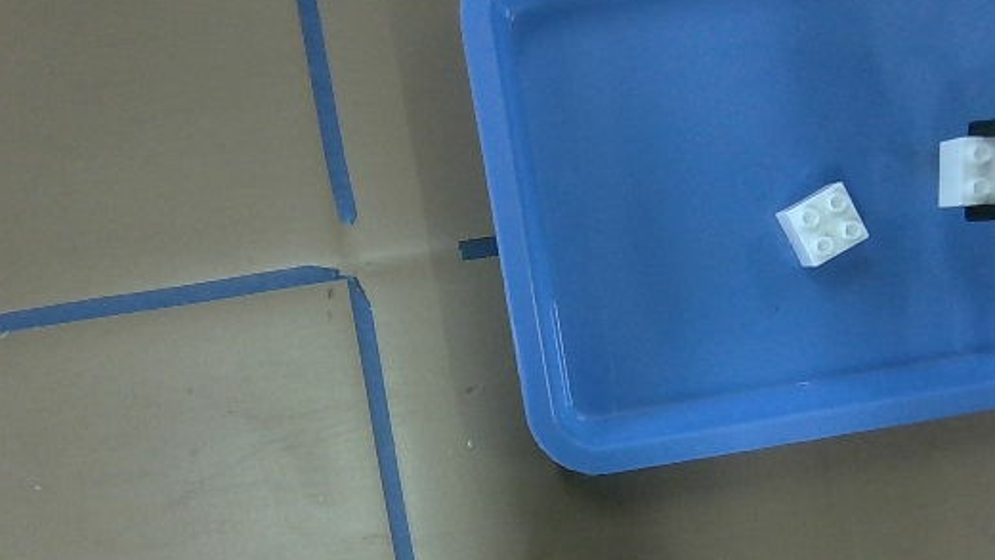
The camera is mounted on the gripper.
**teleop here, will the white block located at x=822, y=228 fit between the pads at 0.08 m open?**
yes

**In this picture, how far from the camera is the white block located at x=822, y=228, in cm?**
44.9

